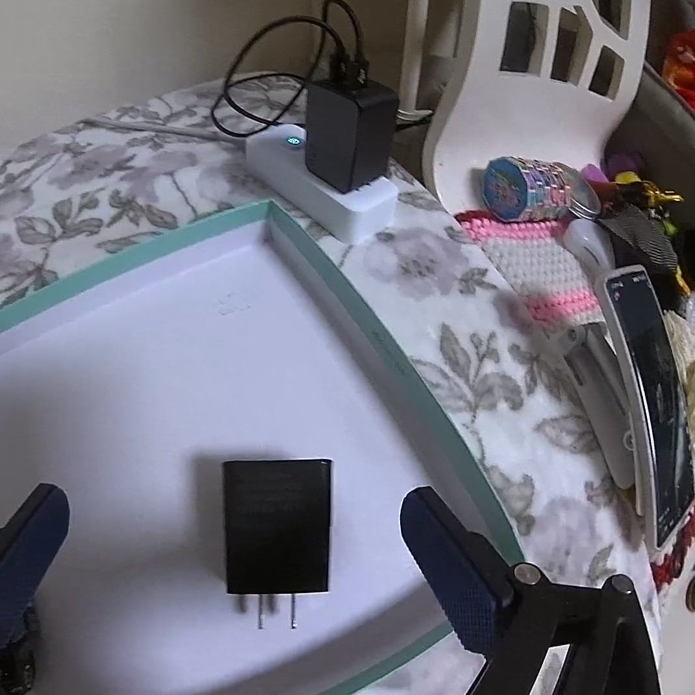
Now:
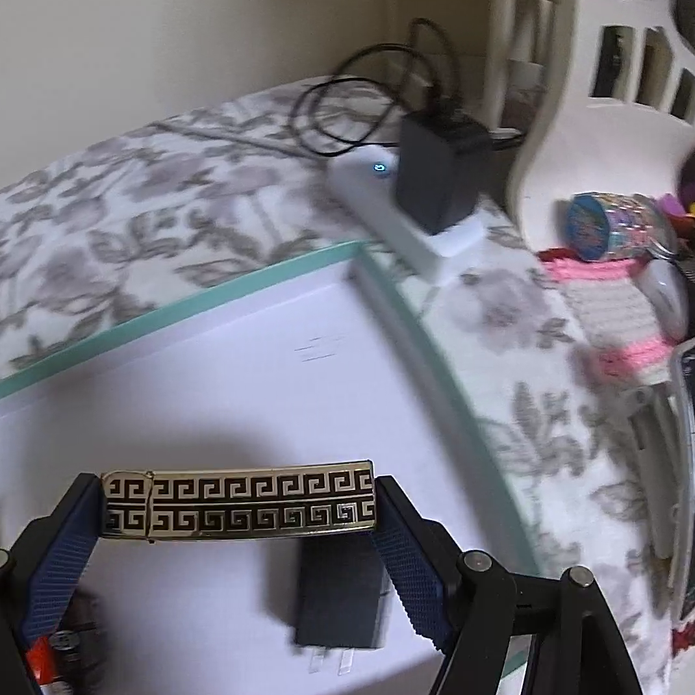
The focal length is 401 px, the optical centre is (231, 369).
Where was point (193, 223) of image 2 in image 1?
[114, 203]
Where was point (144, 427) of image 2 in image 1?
[65, 390]
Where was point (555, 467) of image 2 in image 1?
[492, 402]
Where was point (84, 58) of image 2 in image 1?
[20, 58]
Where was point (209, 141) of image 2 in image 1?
[133, 133]
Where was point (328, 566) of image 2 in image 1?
[258, 501]
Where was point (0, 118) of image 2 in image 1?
out of view
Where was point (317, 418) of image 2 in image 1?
[236, 366]
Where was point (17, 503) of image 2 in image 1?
out of view
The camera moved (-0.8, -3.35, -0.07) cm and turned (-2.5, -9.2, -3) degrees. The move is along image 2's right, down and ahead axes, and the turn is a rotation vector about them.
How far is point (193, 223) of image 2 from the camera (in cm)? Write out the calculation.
Same point in image 1: (114, 203)
Lens distortion: too large to triangulate
Estimated depth ≈ 28.0 cm
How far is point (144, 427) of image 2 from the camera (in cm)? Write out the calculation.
Same point in image 1: (65, 390)
Lens distortion: too large to triangulate
Estimated depth ≈ 21.3 cm
